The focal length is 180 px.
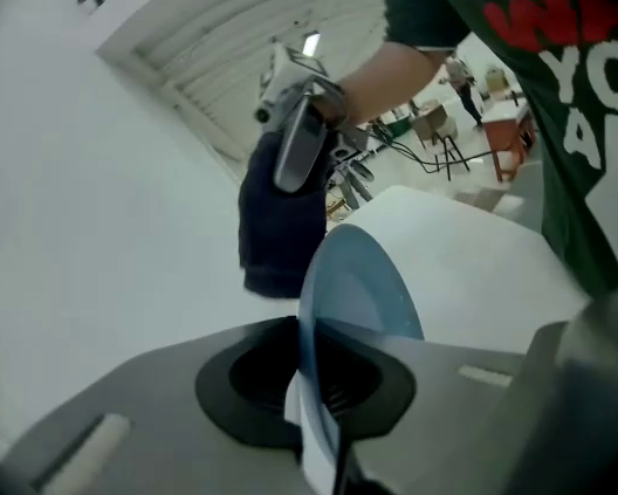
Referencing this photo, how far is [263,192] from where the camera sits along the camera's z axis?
0.13m

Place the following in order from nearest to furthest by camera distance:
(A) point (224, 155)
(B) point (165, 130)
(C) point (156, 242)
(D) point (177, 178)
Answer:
1. (C) point (156, 242)
2. (D) point (177, 178)
3. (B) point (165, 130)
4. (A) point (224, 155)

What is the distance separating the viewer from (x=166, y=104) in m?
1.00

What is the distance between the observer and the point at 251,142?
4.02m

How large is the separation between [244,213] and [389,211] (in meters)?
0.66

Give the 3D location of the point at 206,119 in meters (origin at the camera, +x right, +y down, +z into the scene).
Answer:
(-1.424, -1.763, 1.866)

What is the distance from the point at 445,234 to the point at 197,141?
1868 mm

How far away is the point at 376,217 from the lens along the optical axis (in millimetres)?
682

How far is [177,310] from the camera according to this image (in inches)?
12.22

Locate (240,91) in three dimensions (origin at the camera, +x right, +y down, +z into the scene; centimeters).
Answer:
(-97.6, -223.5, 187.9)

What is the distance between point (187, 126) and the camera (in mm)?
1223

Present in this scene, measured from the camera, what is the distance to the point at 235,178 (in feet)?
5.10

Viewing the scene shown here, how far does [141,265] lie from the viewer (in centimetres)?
28.4

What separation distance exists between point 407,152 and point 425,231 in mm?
4010

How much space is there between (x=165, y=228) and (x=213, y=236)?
22.5 centimetres

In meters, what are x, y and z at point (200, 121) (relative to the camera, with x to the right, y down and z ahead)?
(-1.450, -1.680, 1.778)

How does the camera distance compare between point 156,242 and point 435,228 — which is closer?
point 156,242

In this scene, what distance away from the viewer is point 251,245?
0.13m

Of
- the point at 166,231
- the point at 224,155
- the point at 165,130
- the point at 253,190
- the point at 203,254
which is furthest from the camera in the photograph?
the point at 224,155

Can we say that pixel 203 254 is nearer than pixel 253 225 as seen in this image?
No

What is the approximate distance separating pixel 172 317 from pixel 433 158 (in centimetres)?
442.2

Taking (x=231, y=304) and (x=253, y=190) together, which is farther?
(x=231, y=304)

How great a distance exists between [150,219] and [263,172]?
0.46 m
